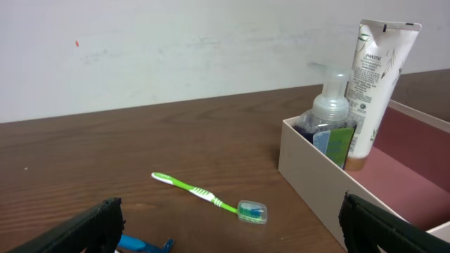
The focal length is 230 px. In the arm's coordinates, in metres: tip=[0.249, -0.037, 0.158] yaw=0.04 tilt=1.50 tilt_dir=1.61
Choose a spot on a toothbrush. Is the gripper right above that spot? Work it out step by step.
Toothbrush: at (250, 211)
Going straight down, the gripper lands: below the image
Error right in the image ≈ 0.026 m
Error up in the image ≈ 0.124 m
Image right, in the arm's axes = (cos(yaw), sin(yaw)) = (cos(0.04), sin(0.04)) = (0.999, 0.040)
Image up, in the arm's axes = (-sin(yaw), cos(yaw)) = (-0.040, 0.999)
Move = error right × image right + error up × image up = 0.026 × (0.999, 0.040) + 0.124 × (-0.040, 0.999) = (0.021, 0.125) m
Target = tip + move = (0.249, -0.037) + (0.021, 0.125) = (0.270, 0.088) m
Length of the move = √(0.021² + 0.125²) = 0.127 m
Lined up (within 0.02 m)? 0.127 ≥ 0.02, so no
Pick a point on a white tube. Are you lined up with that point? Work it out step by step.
White tube: at (387, 38)
Going straight down, the gripper lands: below the image
Error right in the image ≈ 0.187 m
Error up in the image ≈ 0.213 m
Image right, in the arm's axes = (cos(yaw), sin(yaw)) = (cos(0.04), sin(0.04)) = (0.999, 0.040)
Image up, in the arm's axes = (-sin(yaw), cos(yaw)) = (-0.040, 0.999)
Move = error right × image right + error up × image up = 0.187 × (0.999, 0.040) + 0.213 × (-0.040, 0.999) = (0.178, 0.220) m
Target = tip + move = (0.249, -0.037) + (0.178, 0.220) = (0.427, 0.183) m
Length of the move = √(0.178² + 0.220²) = 0.283 m
Lined up (within 0.02 m)? 0.283 ≥ 0.02, so no
